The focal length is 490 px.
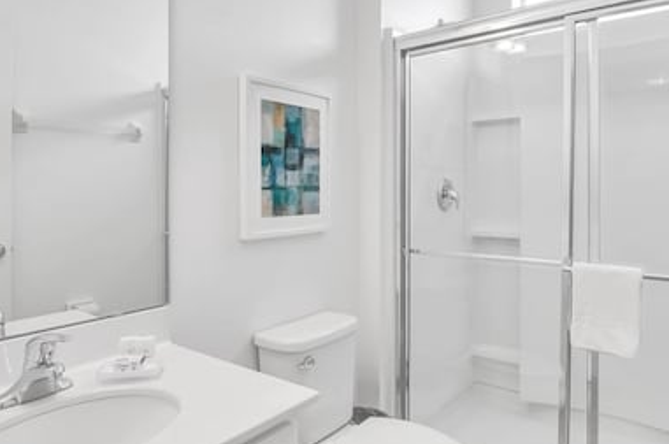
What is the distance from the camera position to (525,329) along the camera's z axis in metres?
2.08

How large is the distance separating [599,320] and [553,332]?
45 centimetres

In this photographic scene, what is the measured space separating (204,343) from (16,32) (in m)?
0.93

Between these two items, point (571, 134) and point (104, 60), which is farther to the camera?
point (571, 134)

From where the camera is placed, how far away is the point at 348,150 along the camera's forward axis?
2.03 meters

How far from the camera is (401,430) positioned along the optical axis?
1535 mm

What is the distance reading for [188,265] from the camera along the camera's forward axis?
4.68ft

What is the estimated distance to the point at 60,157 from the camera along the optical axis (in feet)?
3.74

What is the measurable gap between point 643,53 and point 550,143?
1.42 feet

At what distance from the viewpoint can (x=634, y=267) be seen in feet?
5.37

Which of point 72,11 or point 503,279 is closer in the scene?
point 72,11

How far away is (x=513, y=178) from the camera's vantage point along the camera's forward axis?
6.43 feet

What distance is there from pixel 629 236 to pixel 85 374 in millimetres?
1748

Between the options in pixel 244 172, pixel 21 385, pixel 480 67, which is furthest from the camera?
pixel 480 67

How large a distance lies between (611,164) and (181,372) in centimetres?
156

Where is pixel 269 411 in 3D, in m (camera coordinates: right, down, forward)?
(-0.12, 0.35, 0.93)

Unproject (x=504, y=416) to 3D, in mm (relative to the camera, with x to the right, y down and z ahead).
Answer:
(745, 845, 2141)

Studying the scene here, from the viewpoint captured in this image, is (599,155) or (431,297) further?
(431,297)

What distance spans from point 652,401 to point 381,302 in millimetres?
1116

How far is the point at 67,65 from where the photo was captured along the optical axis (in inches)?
44.8

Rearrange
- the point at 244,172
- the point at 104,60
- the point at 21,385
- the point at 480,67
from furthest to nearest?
the point at 480,67, the point at 244,172, the point at 104,60, the point at 21,385

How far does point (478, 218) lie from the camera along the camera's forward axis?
6.73 feet

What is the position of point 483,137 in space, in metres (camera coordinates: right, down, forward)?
(0.63, -0.36, 2.02)
